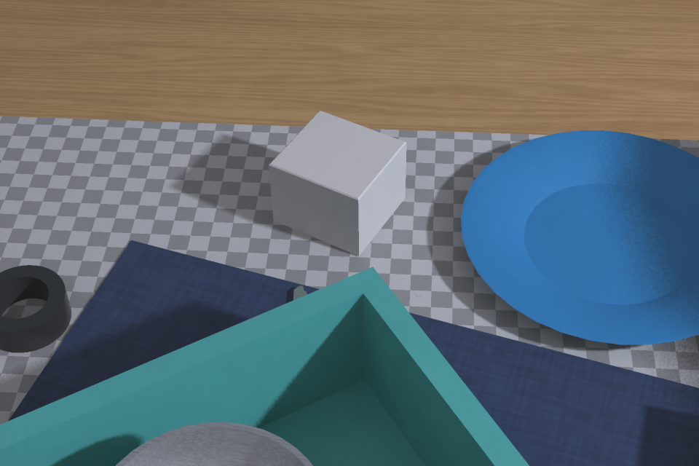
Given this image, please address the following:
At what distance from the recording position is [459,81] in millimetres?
1819

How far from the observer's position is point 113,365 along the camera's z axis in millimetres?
651

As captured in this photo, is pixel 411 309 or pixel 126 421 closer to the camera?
pixel 126 421

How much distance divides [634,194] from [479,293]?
0.431 ft

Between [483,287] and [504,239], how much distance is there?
35mm

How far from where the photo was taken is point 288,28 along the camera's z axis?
6.322 feet

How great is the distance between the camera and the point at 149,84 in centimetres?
182.6

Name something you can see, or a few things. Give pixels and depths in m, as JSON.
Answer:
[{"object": "plate", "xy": [591, 235], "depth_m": 0.713}]

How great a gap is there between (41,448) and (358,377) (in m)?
0.178

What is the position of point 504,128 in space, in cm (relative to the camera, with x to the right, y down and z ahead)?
(23.3, -15.7, 173.9)

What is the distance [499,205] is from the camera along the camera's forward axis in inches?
28.45

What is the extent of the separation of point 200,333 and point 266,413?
7.9 cm

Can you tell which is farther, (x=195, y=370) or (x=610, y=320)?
(x=610, y=320)

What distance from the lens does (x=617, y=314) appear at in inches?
26.02

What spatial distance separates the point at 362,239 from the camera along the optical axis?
70.3 cm

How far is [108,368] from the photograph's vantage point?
0.650 meters

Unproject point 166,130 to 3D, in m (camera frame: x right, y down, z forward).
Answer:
(-0.126, -0.070, 0.795)

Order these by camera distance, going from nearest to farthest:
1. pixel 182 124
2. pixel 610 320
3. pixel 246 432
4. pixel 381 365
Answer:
pixel 246 432
pixel 381 365
pixel 610 320
pixel 182 124
